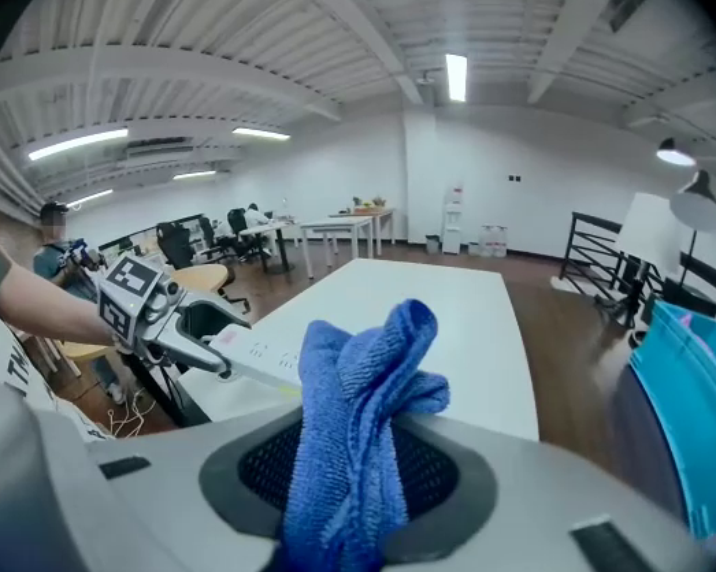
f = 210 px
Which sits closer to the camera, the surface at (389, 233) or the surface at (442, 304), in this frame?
the surface at (442, 304)
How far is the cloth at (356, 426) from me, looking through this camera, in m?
about 0.08 metres
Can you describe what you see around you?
I'm in a large room with white walls, a ribbed white ceiling, strip lights and a dark floor. A blue cloth is right in front of me by a white table, and another gripper on the left is at a white power strip. Farther back there are desks, office chairs and people, with a bright blue container on the right.
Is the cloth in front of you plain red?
No, the cloth is blue.
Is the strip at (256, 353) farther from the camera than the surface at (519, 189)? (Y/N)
N
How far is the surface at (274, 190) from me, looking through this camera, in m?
about 4.68 metres
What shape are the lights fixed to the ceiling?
They are long, thin rectangles.
